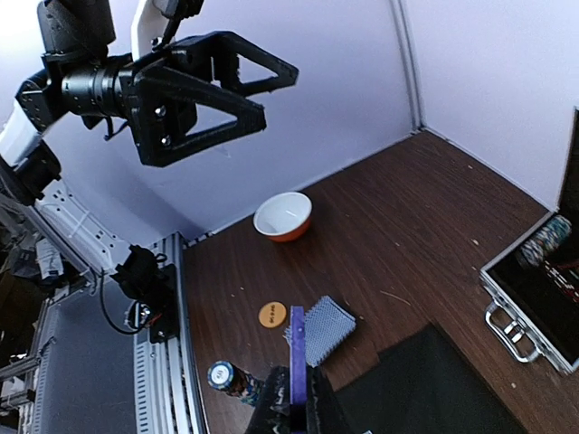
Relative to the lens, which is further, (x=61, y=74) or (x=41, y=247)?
(x=41, y=247)

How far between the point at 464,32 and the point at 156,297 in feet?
2.657

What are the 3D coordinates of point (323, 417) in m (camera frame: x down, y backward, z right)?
(0.049, -0.062, 0.007)

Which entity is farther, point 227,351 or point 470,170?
point 470,170

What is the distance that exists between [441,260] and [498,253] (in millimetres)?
103

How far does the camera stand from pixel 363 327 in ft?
1.419

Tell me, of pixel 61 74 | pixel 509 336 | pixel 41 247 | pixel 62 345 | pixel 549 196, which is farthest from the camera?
pixel 41 247

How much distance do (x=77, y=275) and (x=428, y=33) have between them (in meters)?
1.161

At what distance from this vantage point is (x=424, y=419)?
0.299m

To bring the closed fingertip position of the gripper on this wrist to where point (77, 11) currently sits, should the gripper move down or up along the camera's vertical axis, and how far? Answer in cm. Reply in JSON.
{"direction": "up", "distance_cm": 21.1}

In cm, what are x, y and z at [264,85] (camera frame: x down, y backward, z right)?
(-11.4, -25.5, -2.5)

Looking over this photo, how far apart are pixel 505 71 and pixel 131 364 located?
89.9 centimetres

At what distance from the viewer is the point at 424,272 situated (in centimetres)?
46.2

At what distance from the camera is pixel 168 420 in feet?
1.298

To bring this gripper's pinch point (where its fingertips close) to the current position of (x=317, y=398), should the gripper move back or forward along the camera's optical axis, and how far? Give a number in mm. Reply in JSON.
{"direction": "back", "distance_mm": 21}

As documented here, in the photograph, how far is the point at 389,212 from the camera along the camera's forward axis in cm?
58.2

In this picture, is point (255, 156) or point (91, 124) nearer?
point (91, 124)

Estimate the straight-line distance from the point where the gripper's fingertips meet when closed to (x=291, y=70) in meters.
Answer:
0.231

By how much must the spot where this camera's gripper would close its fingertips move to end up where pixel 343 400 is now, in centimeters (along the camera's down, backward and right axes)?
(19.1, -25.9, 6.4)

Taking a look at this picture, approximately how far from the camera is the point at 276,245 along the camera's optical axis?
61.8 cm

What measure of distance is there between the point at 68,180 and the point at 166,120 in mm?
613

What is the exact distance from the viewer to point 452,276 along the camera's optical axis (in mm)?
437

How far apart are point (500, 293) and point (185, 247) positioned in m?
0.670

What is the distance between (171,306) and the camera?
0.571 m

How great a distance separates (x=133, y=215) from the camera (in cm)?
70.0

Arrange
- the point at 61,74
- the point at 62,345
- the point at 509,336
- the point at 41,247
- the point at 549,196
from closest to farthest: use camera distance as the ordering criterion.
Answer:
the point at 61,74 < the point at 509,336 < the point at 549,196 < the point at 62,345 < the point at 41,247

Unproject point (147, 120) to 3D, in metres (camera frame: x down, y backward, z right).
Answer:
(-0.058, -0.169, -0.090)
